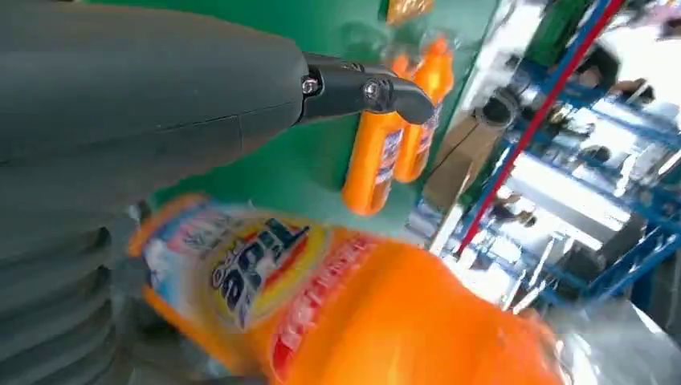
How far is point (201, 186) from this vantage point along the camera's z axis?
0.36 metres

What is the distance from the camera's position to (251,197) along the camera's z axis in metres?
0.44

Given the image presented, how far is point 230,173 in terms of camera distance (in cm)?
38.5

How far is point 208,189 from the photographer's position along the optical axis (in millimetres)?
372

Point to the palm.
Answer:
[56, 301]
